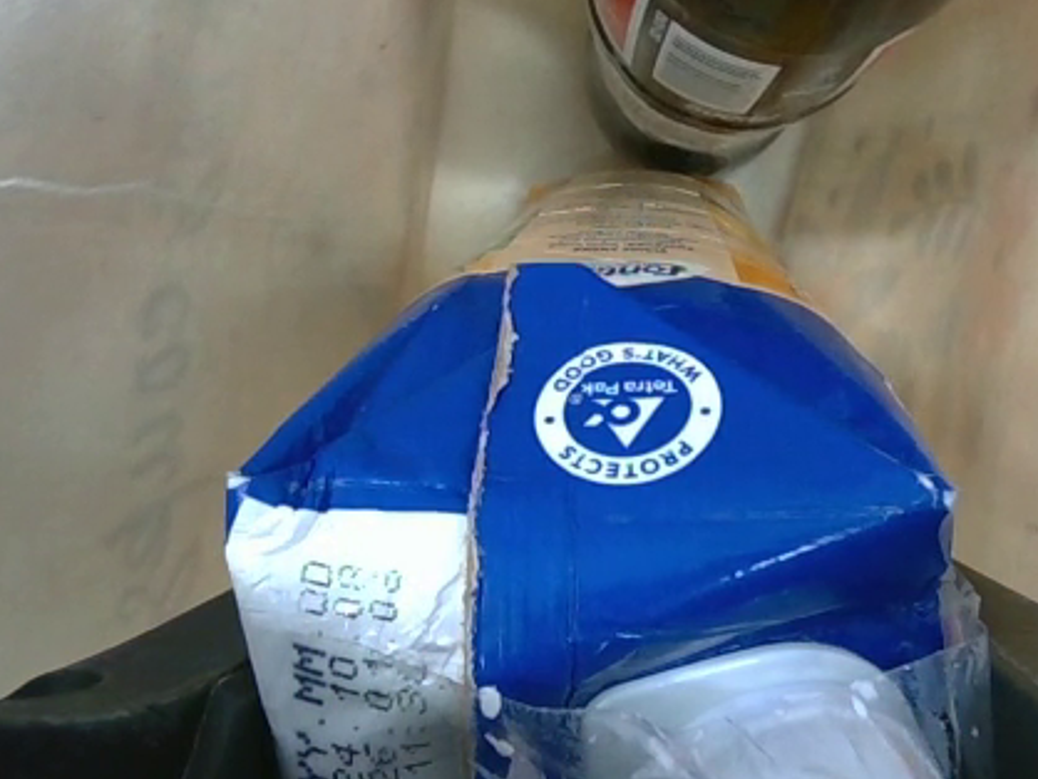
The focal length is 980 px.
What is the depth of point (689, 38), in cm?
14.7
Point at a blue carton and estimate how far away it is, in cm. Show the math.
Pixel: (641, 494)
Edges: (237, 601), (951, 561)
Size in pixels = √((951 - 237)² + (601 - 561)²) = 715 px
Physical size ≈ 5.6 cm
Distance = focal length · physical size / size in pixels = 980 · 5.6 / 715 = 7.7 cm
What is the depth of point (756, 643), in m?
0.074
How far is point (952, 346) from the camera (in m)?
0.192
